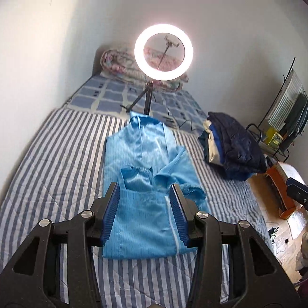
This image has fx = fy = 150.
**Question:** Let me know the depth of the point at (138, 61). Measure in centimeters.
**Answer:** That's 52.6 cm.

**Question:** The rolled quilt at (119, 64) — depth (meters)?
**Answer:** Close to 0.982 m.

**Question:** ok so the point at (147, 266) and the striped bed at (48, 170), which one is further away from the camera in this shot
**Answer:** That would be the striped bed at (48, 170).

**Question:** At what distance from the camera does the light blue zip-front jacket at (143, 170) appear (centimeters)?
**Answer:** Somewhere near 42.9 cm.

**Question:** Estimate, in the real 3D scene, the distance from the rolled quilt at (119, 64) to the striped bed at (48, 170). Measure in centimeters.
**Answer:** ~100.0 cm

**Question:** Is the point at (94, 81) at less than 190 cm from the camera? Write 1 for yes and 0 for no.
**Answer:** 1

